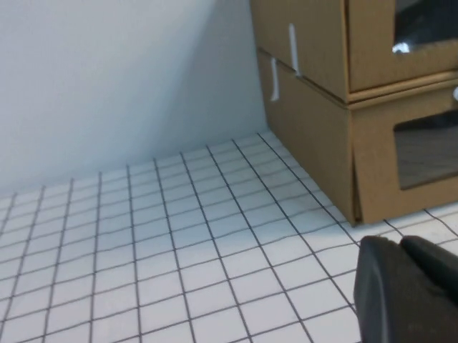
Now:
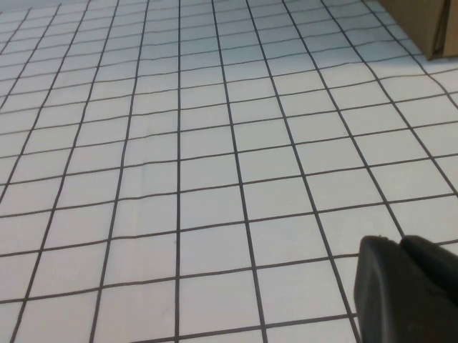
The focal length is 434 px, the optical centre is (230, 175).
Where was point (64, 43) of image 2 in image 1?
[20, 240]
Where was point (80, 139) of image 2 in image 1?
out of view
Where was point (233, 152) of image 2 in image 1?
out of view
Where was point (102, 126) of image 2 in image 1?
[64, 336]
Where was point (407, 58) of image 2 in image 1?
[335, 227]
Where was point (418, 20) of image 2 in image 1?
[337, 192]
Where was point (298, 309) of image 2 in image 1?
out of view
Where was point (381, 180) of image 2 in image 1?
out of view
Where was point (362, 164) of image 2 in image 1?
out of view
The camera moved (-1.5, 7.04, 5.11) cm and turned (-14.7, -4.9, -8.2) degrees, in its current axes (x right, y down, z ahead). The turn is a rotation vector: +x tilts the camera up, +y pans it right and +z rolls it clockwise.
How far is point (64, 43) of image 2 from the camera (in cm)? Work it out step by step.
Match in image 1: (20, 240)
Lens distortion: small
Without the rotation = (20, 240) rotated by (14.7, 4.9, 8.2) degrees = (65, 101)
Parallax in y = 101 - 43 = 58 px
Pixels from centre = 101 - 175 = -74 px
Depth = (focal length * move down - pixels from centre * move ahead) / parallax = (434 * 7.04 - (-74) * 5.11) / 58 = (3055.36 - (-378.14)) / 58 = 3433.5 / 58 = 59.2 cm
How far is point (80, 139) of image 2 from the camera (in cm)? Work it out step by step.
Match in image 1: out of view, so can't triangulate
Depth by eye: about 41.7 cm
